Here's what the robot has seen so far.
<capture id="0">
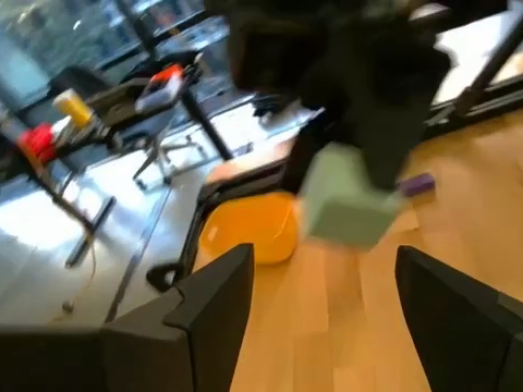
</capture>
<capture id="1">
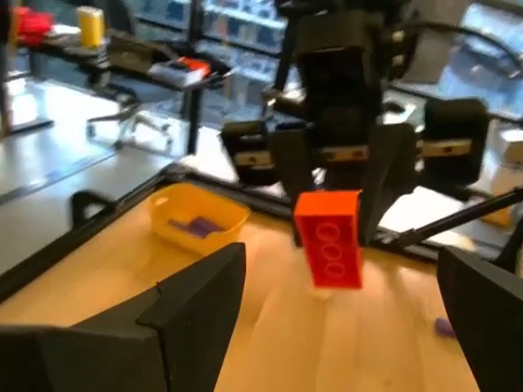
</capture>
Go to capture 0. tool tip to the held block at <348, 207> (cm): 4
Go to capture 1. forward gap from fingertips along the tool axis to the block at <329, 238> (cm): 9
